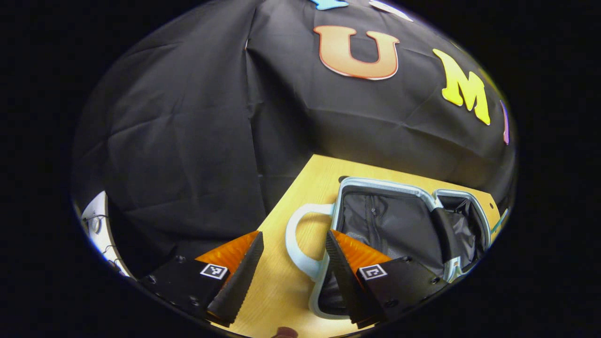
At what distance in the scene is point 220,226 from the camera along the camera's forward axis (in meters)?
0.568

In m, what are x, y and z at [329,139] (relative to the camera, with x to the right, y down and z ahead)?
(0.107, -0.129, 0.507)

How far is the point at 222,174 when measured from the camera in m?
0.500

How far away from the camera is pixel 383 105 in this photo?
38.4cm

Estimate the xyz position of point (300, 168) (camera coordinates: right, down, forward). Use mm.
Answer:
(6, -18, 590)

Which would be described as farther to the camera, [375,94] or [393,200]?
[375,94]

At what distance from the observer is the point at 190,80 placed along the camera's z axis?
303 millimetres

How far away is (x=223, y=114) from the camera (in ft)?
1.392

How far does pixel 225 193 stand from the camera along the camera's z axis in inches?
20.96

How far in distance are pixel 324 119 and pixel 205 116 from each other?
1.316 feet

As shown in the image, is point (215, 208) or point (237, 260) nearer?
point (237, 260)

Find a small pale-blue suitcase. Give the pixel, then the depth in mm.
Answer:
(389, 188), 268 mm

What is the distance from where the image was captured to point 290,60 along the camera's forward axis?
0.378 metres

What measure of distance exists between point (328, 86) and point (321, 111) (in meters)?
0.103

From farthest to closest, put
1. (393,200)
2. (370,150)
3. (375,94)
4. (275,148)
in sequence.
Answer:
(275,148) → (370,150) → (375,94) → (393,200)

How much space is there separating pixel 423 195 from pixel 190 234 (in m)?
0.868

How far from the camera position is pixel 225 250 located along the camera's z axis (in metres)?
0.090

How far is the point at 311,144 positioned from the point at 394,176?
32.4cm
